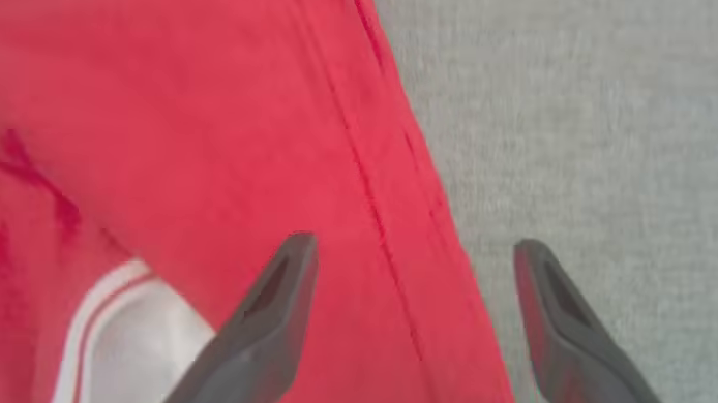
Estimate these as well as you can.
What distance separates point [271, 208] from the camera?

153mm

I need the actual distance from point [186, 239] to point [508, 82], not the on-screen one.

108mm

Point [362, 335] vs point [465, 37]: is the first one farther from the camera?

no

